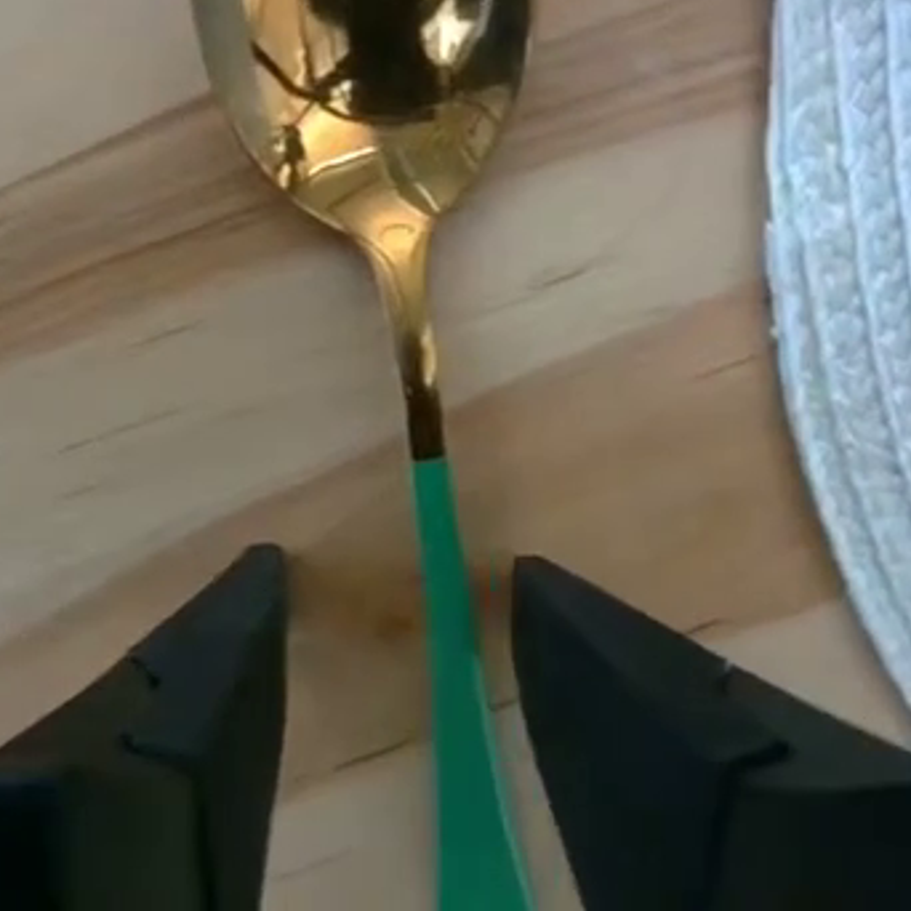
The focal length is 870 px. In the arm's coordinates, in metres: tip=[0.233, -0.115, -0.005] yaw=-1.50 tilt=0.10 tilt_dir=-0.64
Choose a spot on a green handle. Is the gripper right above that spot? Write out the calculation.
Green handle: at (443, 616)
Where the gripper would land: (406, 590)
Gap right in the image ≈ 0.004 m
Gap up in the image ≈ 0.000 m
Image right, in the arm's axes = (cos(yaw), sin(yaw)) = (cos(-1.50), sin(-1.50)) = (0.071, -0.997)
Image up, in the arm's axes = (-sin(yaw), cos(yaw)) = (0.997, 0.071)
Move = gap right × image right + gap up × image up = 0.004 × (0.071, -0.997) + 0.000 × (0.997, 0.071) = (0.000, -0.004) m
New position = tip + move = (0.233, -0.115) + (0.000, -0.004) = (0.233, -0.119) m
Length of the move = √(0.000² + (-0.004)²) = 0.004 m
Lined up (within 0.02 m)? 0.004 < 0.02, so yes
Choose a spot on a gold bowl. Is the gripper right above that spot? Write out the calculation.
Gold bowl: at (374, 59)
Where the gripper would land: (406, 590)
Gap right in the image ≈ -0.006 m
Gap up in the image ≈ 0.062 m
Image right, in the arm's axes = (cos(yaw), sin(yaw)) = (cos(-1.50), sin(-1.50)) = (0.071, -0.997)
Image up, in the arm's axes = (-sin(yaw), cos(yaw)) = (0.997, 0.071)
Move = gap right × image right + gap up × image up = -0.006 × (0.071, -0.997) + 0.062 × (0.997, 0.071) = (0.061, 0.010) m
New position = tip + move = (0.233, -0.115) + (0.061, 0.010) = (0.294, -0.105) m
Length of the move = √(0.061² + 0.010²) = 0.062 m
Lined up (within 0.02 m)? 0.062 ≥ 0.02, so no
